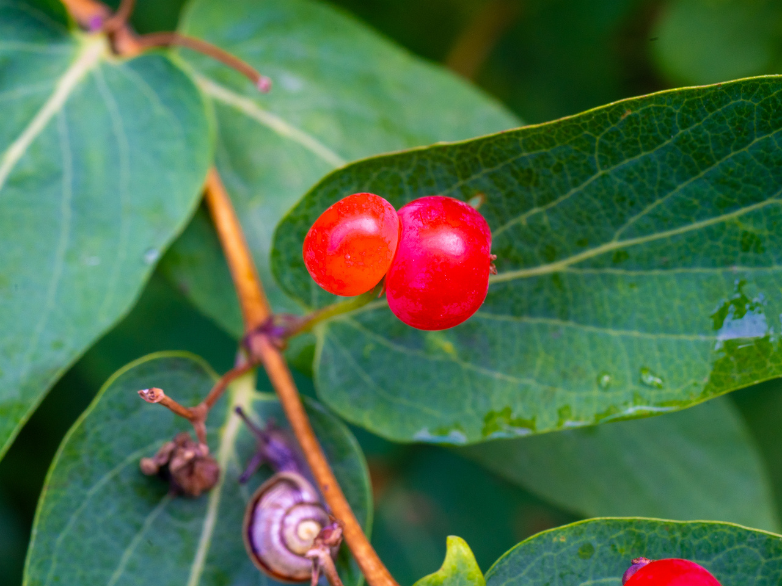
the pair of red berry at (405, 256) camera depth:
59 millimetres
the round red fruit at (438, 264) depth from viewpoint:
58 millimetres
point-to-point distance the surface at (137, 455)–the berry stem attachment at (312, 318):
16 millimetres
